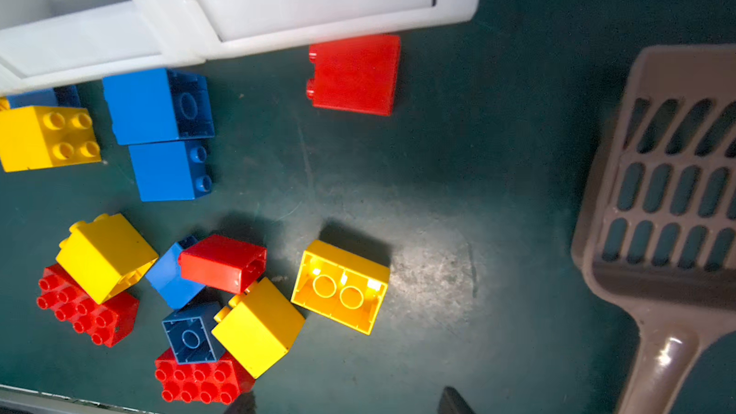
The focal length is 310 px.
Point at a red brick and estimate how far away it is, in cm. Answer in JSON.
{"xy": [353, 75], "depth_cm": 14.7}
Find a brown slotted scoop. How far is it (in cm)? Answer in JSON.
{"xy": [682, 190], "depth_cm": 14.1}
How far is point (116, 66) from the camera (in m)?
0.15
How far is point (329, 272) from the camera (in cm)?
17.0
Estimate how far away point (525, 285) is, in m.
0.17
